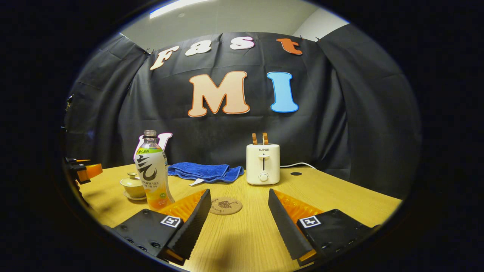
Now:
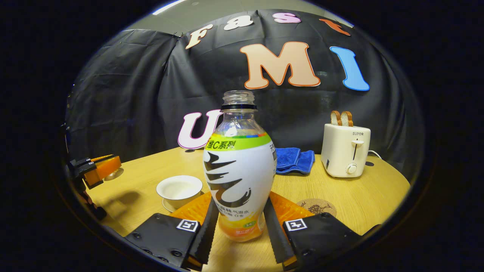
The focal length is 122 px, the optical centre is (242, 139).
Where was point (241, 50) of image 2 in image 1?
[190, 80]
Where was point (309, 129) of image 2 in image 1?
[239, 149]
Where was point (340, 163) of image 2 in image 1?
[253, 173]
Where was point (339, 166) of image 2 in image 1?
[252, 175]
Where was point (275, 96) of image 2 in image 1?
[212, 122]
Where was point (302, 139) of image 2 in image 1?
[234, 157]
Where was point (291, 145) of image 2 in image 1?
[224, 162]
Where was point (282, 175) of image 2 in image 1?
[209, 183]
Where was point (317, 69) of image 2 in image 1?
[249, 96]
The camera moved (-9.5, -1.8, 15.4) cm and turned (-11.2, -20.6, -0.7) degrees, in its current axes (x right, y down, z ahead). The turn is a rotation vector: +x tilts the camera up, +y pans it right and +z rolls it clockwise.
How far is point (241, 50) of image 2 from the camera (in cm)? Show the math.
In image 1: (190, 80)
Lens distortion: too large to triangulate
Estimated depth ≈ 54.3 cm
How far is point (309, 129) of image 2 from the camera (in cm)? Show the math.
In image 1: (239, 149)
Lens distortion: too large to triangulate
Estimated depth ≈ 54.1 cm
